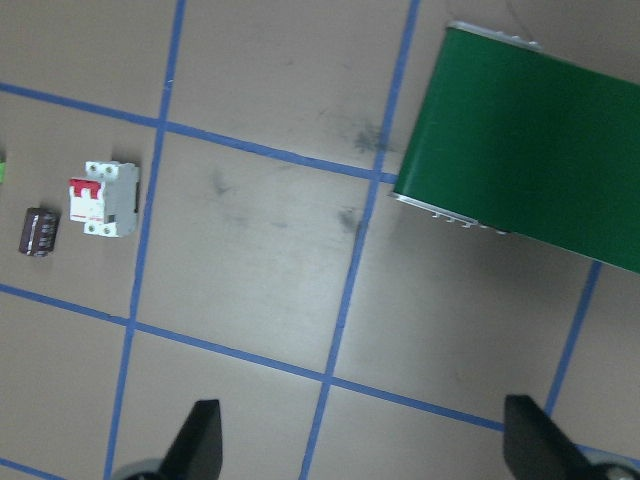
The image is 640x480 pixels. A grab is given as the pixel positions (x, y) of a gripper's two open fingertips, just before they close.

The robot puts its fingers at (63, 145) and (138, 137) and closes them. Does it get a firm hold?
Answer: No

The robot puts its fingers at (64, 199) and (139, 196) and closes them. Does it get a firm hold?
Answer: Yes

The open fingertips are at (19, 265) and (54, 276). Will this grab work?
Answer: No

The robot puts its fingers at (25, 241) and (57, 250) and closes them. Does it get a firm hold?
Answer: Yes

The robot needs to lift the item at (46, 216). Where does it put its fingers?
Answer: [[36, 266], [53, 195]]

